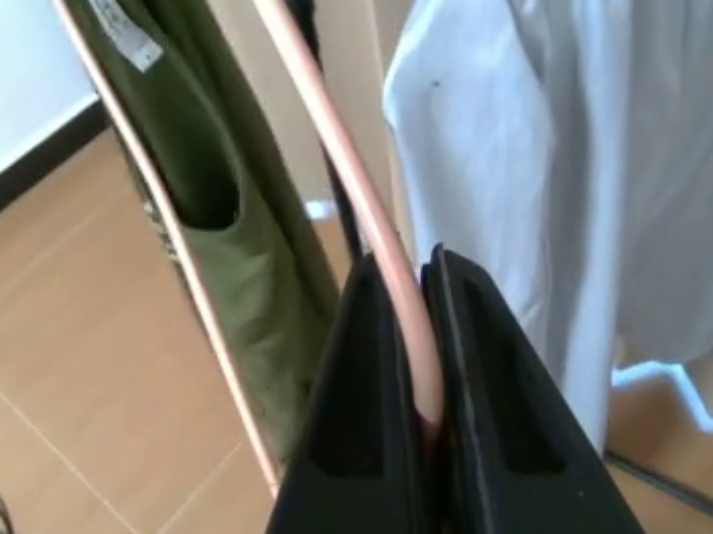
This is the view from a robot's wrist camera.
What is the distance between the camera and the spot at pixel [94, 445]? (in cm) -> About 133.5 centimetres.
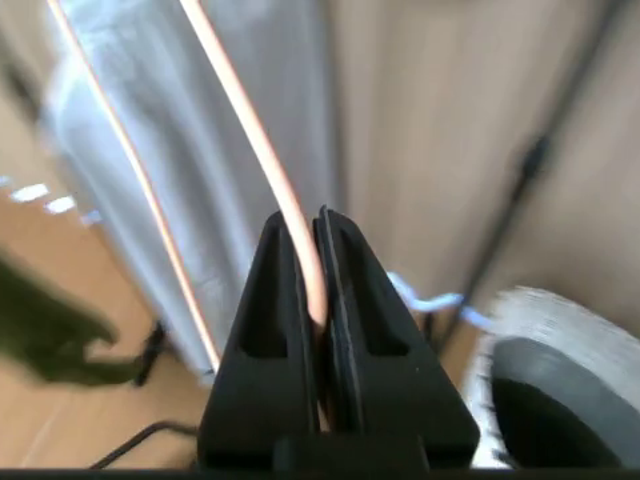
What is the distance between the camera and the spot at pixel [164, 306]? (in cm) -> About 68.4 centimetres.
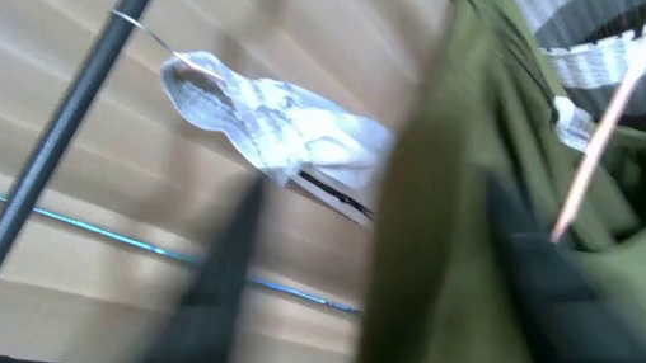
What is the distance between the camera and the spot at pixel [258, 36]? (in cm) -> About 66.3 centimetres.
